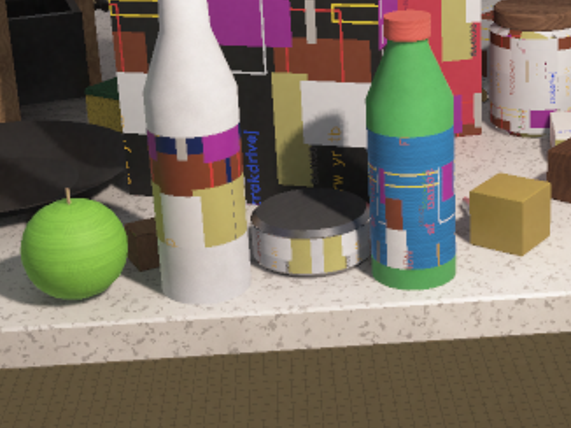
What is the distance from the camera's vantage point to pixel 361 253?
2.806 ft

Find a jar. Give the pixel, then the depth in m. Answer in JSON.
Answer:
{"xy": [536, 62], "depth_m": 1.050}

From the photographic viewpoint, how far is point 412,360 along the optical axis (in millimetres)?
2270

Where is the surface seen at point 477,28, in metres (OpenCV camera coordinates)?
(0.165, -0.159, 1.063)

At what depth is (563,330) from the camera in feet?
2.676

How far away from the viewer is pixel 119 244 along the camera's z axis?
32.51 inches

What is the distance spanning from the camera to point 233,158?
0.799 meters

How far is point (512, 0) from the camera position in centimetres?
109.2

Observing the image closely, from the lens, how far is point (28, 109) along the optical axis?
1.250 m

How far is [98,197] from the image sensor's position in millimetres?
1014
